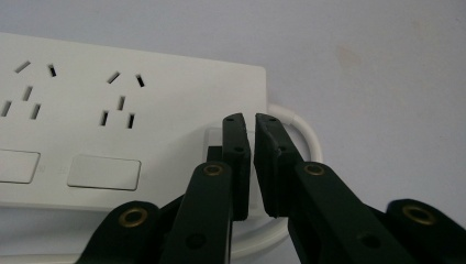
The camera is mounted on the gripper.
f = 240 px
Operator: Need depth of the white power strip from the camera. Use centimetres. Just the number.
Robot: 11.4
